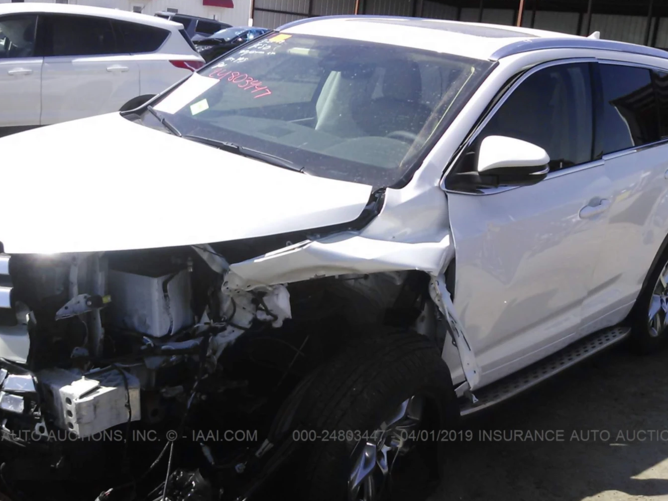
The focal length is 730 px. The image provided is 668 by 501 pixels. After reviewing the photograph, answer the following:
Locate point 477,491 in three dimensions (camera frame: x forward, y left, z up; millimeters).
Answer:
(3468, -670, -1128)

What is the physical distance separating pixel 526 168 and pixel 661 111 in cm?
198

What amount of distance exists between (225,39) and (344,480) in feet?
61.5

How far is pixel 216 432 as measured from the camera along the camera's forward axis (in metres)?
2.69

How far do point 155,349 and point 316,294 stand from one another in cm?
71

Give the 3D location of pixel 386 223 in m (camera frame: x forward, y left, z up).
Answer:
(2.80, -0.20, 0.10)

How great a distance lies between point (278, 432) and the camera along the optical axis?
261cm

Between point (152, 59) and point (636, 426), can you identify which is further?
point (152, 59)

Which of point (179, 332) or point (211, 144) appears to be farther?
point (211, 144)

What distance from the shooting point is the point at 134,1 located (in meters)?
38.5

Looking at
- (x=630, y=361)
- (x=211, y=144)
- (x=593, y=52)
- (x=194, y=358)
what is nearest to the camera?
(x=194, y=358)

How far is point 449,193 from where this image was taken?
3.01m

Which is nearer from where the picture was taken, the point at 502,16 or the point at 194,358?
the point at 194,358

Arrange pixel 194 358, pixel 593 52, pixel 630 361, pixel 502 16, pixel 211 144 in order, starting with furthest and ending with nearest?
pixel 502 16 → pixel 630 361 → pixel 593 52 → pixel 211 144 → pixel 194 358

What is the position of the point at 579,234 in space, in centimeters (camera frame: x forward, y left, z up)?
(370, -121, 8)

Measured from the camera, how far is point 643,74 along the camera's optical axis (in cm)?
446

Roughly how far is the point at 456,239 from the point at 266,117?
3.77 feet

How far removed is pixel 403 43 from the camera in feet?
11.8

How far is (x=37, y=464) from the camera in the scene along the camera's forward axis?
2.55m

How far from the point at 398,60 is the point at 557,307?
148cm

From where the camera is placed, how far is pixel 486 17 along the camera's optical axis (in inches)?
1224

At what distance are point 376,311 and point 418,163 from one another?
0.65 metres

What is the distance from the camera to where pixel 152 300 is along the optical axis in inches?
99.0
